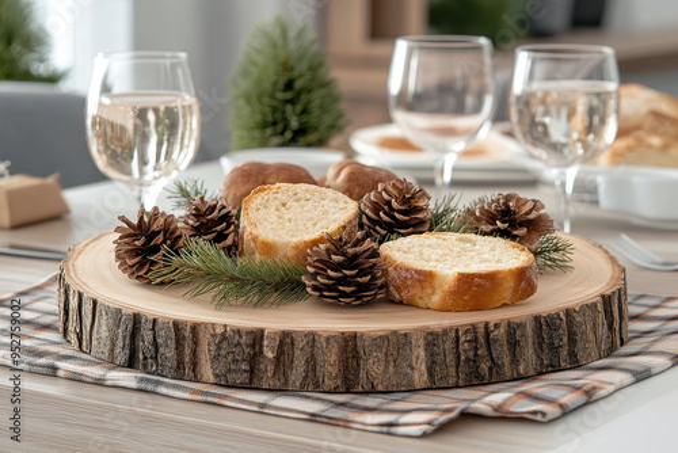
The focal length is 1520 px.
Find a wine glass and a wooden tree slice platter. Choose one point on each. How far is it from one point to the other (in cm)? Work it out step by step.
Wine glass: at (564, 110), depth ≈ 127.9 cm
Wooden tree slice platter: at (339, 331), depth ≈ 91.2 cm
Gap across the image ≈ 24.8 cm
Depth gap = 127.9 - 91.2 = 36.7 cm
Total distance = √(gap across the image² + depth gap²) = √(24.8² + 36.7²) = 44.3 cm
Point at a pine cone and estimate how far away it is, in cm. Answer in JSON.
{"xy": [346, 270], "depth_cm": 94.9}
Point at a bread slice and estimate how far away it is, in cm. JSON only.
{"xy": [459, 271], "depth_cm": 95.1}
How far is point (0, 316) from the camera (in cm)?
106.4
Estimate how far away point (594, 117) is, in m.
1.284
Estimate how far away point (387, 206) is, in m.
1.044
